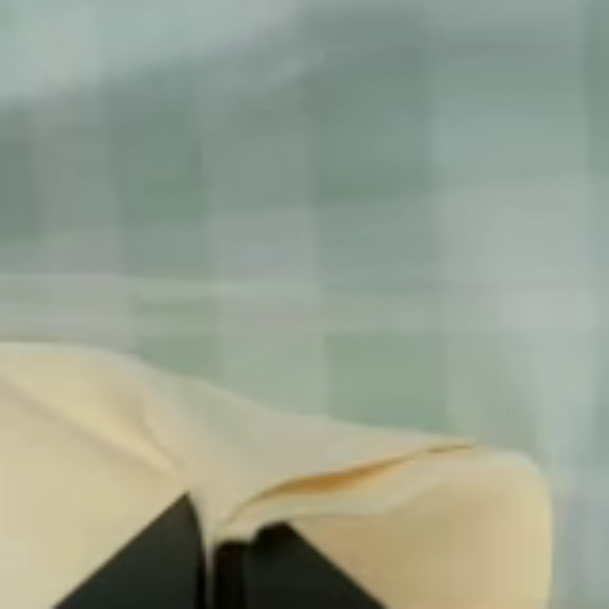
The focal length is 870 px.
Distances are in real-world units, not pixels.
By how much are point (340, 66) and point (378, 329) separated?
78 mm

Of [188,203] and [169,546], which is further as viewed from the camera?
[188,203]

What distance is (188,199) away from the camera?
0.294 m

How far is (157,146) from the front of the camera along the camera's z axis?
0.969 ft

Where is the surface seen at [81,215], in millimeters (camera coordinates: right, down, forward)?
(-82, -33, 318)

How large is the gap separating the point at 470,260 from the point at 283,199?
62 mm

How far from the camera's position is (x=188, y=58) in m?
0.283

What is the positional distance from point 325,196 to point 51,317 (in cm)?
13.1

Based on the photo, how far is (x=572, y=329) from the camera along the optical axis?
0.241 meters

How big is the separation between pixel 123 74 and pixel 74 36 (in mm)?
26

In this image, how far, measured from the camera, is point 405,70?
24.9cm

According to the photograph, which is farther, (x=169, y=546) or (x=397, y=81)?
(x=397, y=81)

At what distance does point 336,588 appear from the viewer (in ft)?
0.455

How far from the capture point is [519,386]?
0.823ft

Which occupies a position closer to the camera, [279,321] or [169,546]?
[169,546]

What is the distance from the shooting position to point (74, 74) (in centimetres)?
30.7

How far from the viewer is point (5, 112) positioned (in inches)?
12.89

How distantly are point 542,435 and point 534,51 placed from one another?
103 mm

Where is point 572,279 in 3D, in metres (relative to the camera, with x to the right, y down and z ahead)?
(0.070, -0.006, 0.239)

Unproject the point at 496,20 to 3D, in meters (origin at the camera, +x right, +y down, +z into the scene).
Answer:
(0.049, -0.073, 0.235)

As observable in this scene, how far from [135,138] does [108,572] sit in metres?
0.191
